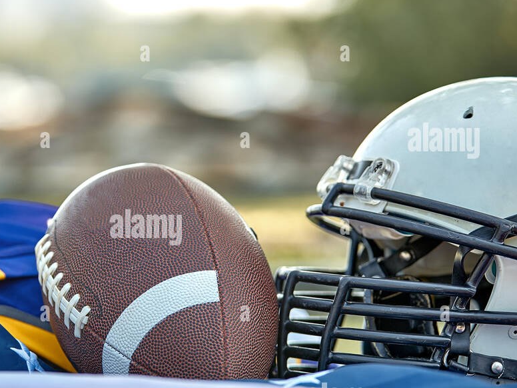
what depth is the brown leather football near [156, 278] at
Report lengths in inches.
The depth is 40.5 in.
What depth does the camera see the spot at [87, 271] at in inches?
It's 41.2 in away.
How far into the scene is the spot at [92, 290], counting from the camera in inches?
Looks like 40.8 in.
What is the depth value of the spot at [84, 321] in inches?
Around 40.8 in.
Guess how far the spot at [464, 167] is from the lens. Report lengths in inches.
42.1 in, roughly.
